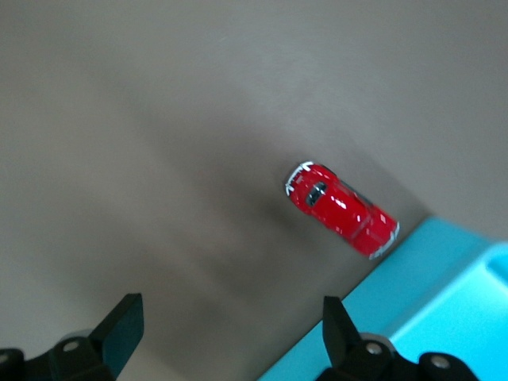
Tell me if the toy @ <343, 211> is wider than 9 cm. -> Nope
